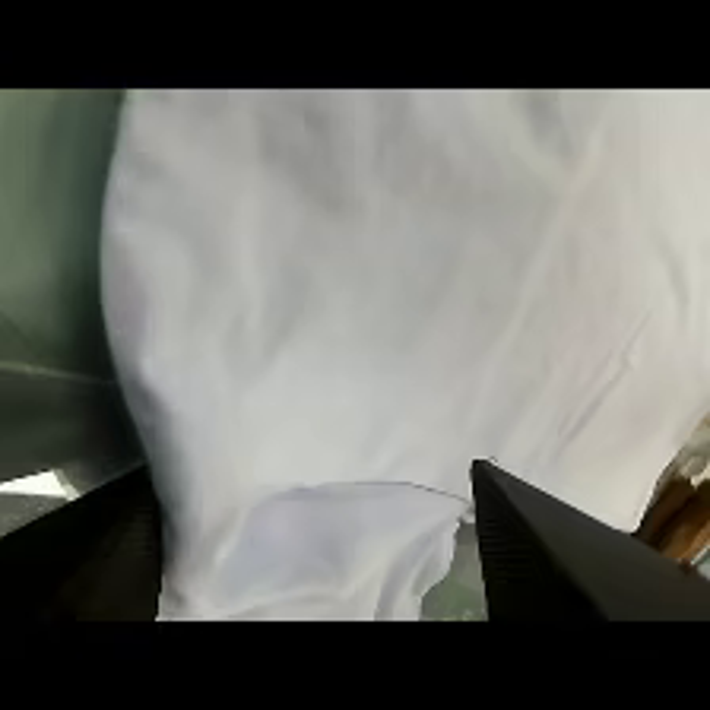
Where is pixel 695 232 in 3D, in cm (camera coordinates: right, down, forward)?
(16.4, -6.1, 34.3)

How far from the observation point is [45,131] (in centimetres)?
12.3

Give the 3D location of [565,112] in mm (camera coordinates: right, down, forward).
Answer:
(68, -74, 221)

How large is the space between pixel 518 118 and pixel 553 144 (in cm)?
2.4

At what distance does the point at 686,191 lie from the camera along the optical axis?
31.0 cm

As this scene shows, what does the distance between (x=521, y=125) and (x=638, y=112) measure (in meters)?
0.065

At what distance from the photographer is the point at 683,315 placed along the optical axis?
15.48 inches

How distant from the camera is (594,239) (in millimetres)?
278

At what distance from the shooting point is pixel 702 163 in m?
0.306

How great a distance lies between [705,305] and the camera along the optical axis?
1.342ft

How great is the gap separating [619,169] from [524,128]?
2.71 inches

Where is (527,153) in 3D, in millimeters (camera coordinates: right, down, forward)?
(57, -62, 219)

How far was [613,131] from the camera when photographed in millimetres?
245

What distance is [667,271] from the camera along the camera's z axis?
1.130ft

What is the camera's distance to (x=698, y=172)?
12.14 inches
